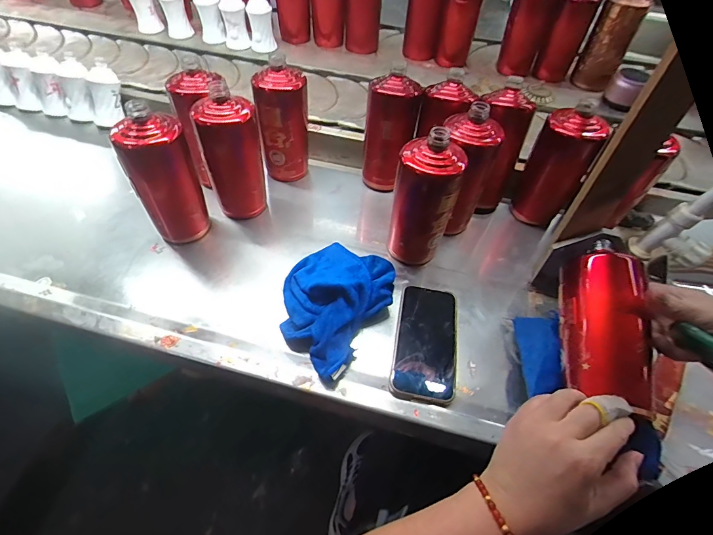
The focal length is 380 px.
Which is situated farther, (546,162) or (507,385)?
(546,162)

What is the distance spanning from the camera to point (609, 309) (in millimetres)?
372

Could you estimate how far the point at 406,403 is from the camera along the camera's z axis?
430mm

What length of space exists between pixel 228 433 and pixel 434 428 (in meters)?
0.864

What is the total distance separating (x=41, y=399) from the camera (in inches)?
42.30

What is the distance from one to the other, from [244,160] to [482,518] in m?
0.511

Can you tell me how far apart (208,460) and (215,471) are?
3.7 centimetres

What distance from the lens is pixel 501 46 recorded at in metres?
0.798

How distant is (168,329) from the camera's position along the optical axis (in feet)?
1.585

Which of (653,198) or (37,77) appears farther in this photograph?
(37,77)

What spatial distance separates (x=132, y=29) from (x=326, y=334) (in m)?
0.942

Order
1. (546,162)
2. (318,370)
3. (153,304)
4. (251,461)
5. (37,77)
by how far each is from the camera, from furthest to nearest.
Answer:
(251,461)
(37,77)
(546,162)
(153,304)
(318,370)

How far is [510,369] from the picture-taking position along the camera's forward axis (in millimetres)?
471

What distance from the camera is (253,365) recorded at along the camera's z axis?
1.497 feet

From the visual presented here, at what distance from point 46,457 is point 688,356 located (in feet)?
4.496

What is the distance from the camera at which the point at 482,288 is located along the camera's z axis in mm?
549

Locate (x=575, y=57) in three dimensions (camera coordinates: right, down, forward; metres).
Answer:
(0.404, -0.388, 0.702)

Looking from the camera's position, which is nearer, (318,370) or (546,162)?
(318,370)

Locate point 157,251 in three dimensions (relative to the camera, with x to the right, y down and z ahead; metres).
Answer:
(-0.297, -0.024, 0.567)

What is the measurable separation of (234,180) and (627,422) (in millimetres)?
548

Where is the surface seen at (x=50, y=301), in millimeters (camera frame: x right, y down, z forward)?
(-398, 45, 495)

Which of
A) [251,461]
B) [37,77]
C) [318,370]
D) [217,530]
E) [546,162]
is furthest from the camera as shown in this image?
[251,461]

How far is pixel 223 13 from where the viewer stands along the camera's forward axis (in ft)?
2.703
